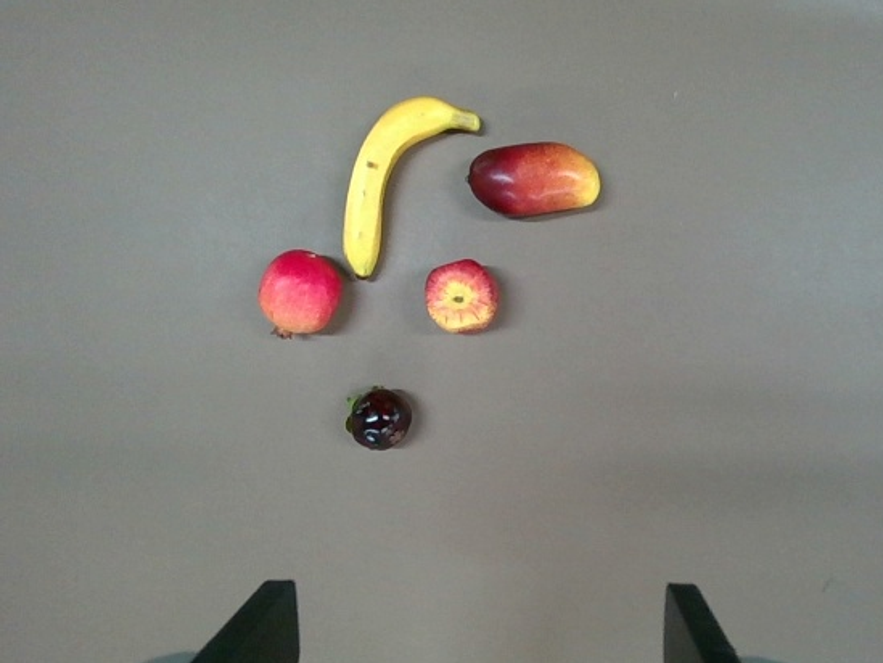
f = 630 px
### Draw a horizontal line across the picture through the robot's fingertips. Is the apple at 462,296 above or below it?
above

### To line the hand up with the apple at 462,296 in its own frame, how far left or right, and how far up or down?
left 43 millimetres and up 102 millimetres

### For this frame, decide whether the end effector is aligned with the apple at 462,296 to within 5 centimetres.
no

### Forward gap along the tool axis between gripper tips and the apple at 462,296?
415 millimetres

